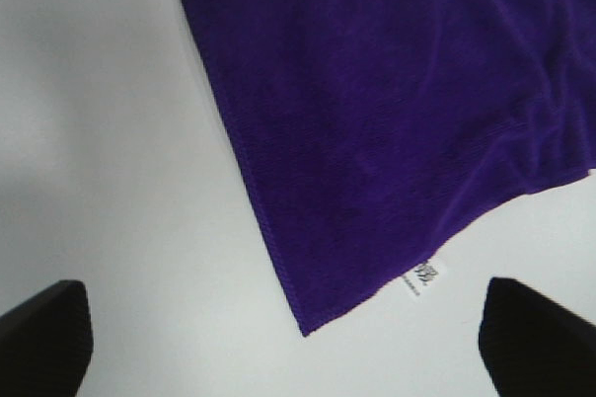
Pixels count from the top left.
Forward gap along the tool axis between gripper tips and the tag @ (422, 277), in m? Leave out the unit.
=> 0.128
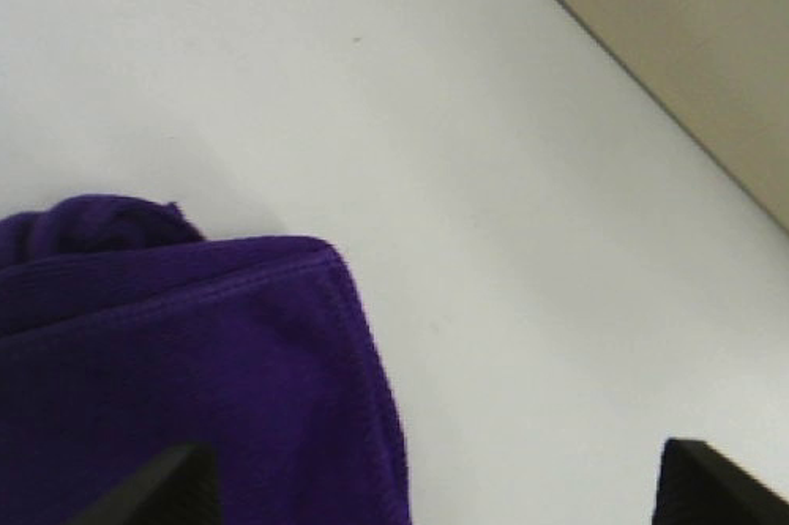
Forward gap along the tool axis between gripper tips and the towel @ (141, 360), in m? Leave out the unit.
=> 0.102
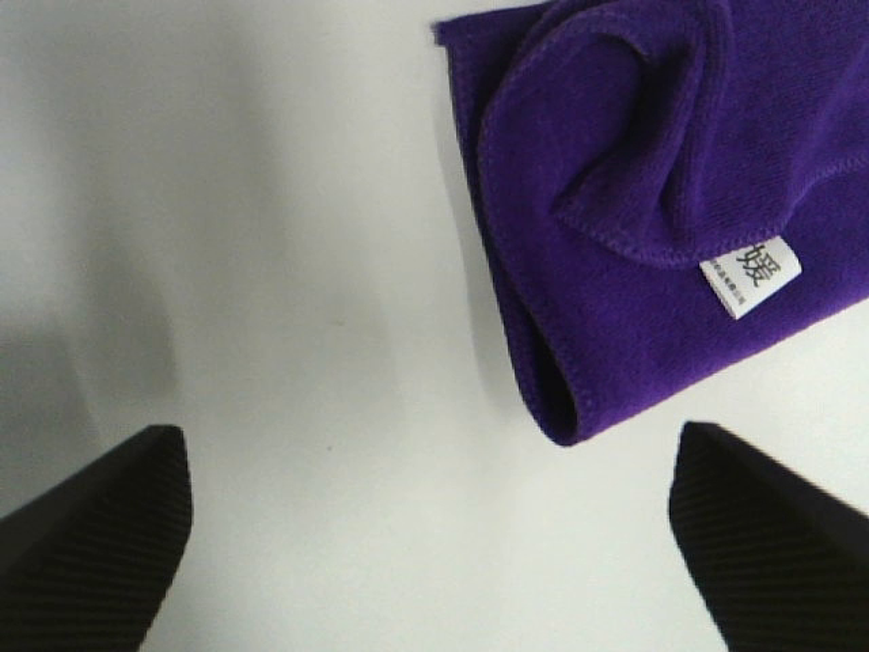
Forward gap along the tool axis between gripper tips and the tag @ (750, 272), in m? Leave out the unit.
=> 0.107
